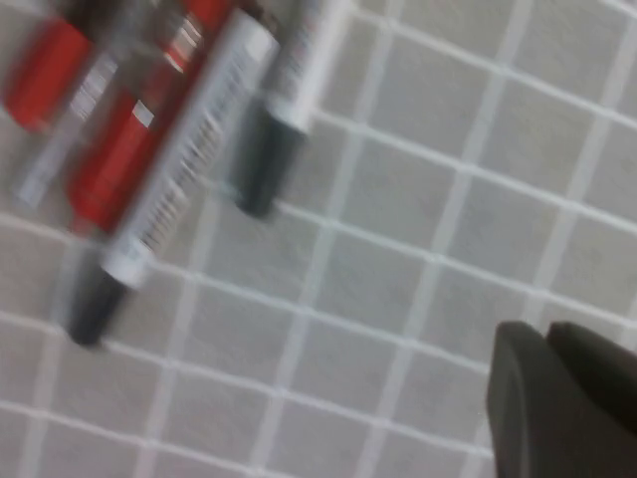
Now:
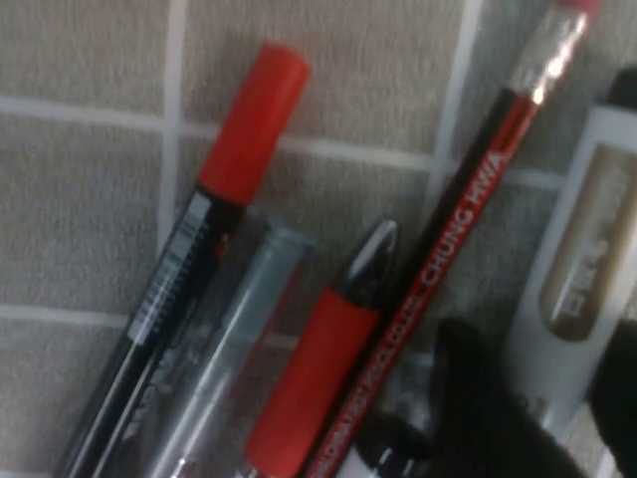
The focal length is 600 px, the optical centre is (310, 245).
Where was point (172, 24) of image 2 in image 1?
out of view
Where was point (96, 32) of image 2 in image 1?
out of view
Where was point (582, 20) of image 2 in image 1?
out of view
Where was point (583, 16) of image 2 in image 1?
out of view
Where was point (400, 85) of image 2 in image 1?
out of view
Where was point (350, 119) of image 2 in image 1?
out of view
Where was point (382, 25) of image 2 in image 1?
out of view
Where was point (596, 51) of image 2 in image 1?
out of view
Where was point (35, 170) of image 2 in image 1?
out of view
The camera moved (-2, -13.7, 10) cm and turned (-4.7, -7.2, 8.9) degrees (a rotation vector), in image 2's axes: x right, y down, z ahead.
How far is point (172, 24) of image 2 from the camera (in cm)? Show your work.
In image 1: out of view, so can't triangulate
Estimated depth ≈ 9.8 cm
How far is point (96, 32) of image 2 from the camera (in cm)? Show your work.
In image 1: out of view, so can't triangulate
Estimated depth ≈ 9.8 cm
